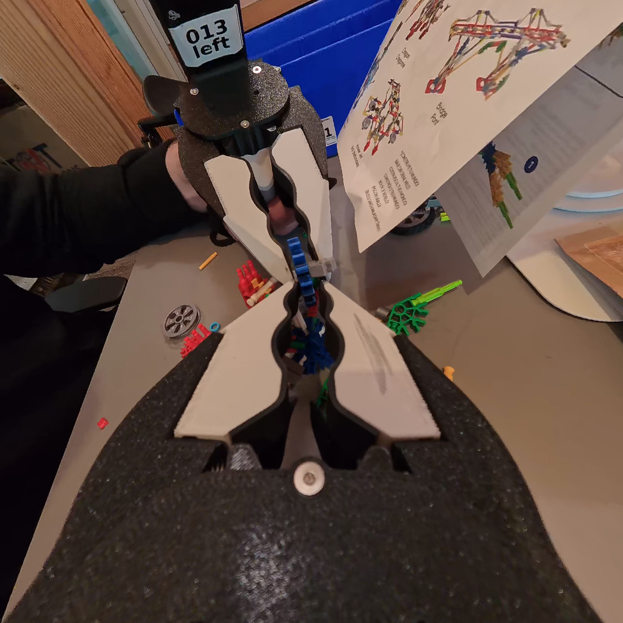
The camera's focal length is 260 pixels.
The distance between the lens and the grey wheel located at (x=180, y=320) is 24.7 centimeters.
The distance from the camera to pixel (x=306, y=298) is 13.8 centimeters.
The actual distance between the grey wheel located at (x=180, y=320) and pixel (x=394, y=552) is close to 24.9 centimeters.
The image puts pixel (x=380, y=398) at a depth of 7.2 centimeters.
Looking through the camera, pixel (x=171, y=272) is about 30.1 centimeters away.
